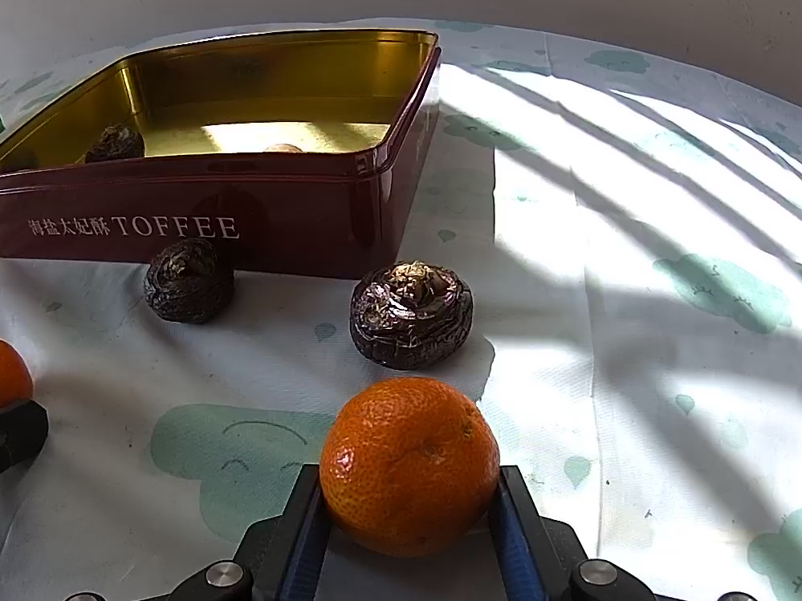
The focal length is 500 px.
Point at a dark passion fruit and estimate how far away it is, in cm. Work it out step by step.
Location: (409, 311)
Edges: (350, 316), (472, 316)
Size in pixels = 472 - 350 = 122 px
Real size ~ 3.7 cm
Depth = focal length * real size / size in pixels = 500 * 3.7 / 122 = 15.2 cm
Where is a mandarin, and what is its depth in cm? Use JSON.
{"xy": [409, 460], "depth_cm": 9.8}
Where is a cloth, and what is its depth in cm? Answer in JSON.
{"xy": [734, 358], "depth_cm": 15.6}
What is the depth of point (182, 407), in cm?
14.4
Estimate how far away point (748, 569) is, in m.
0.11
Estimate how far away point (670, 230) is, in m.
0.20
